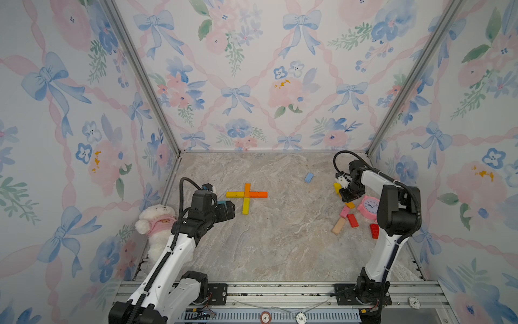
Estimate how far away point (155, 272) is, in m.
0.454
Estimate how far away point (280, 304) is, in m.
0.742
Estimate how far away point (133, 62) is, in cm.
82.4
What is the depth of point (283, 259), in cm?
84.3
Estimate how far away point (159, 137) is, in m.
1.072
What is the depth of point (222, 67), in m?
0.886
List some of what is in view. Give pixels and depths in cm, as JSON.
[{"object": "lime yellow long block", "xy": [246, 203], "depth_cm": 99.7}, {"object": "red-orange long block", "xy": [252, 194], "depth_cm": 102.6}, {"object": "amber orange long block", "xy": [248, 189], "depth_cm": 105.4}]
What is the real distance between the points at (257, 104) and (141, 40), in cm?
53.7
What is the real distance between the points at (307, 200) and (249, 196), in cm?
29.3
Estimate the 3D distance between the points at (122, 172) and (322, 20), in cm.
95.4
